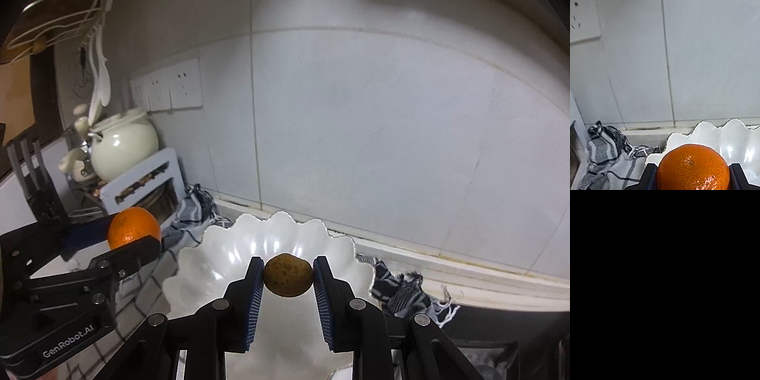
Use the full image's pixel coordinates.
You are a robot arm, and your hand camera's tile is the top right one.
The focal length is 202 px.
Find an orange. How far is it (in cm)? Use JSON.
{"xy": [694, 179], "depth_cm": 9.9}
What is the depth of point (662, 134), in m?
0.394
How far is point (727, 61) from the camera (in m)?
0.323
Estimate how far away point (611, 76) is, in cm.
33.3
